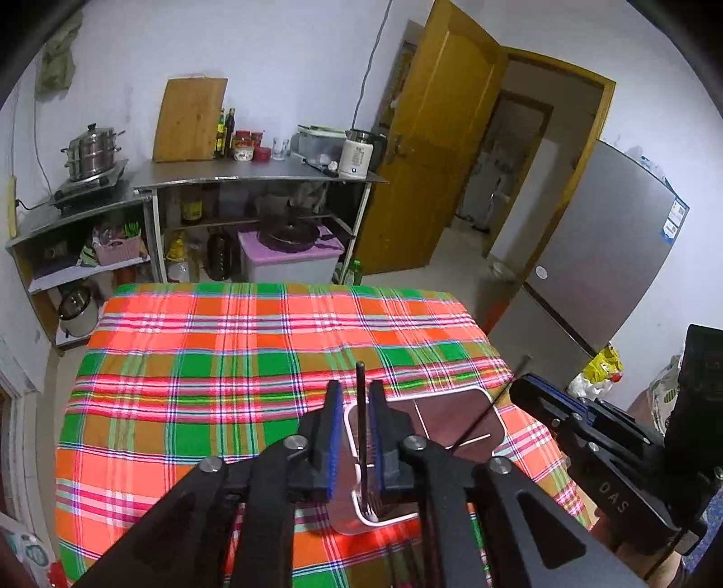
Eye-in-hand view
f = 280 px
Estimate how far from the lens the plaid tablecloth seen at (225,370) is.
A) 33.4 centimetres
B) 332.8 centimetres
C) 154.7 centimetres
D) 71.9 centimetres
A
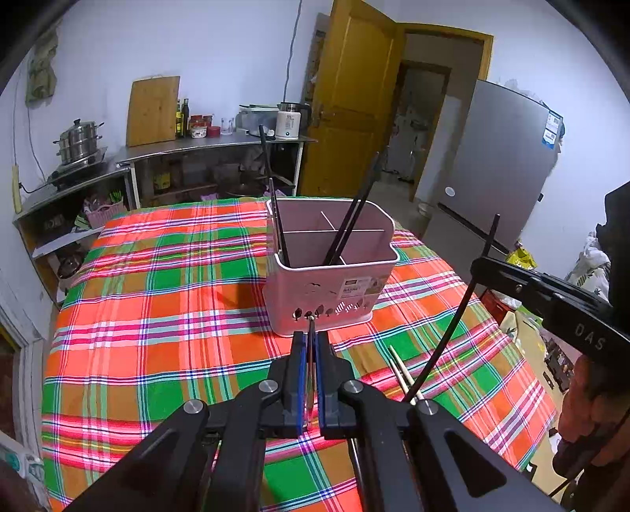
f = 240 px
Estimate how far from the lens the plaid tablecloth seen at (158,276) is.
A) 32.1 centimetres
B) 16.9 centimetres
A
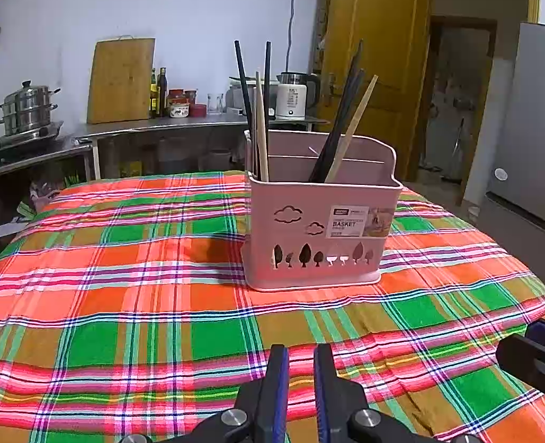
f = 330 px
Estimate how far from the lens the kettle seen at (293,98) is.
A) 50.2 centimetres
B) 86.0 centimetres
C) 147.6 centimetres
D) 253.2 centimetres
C
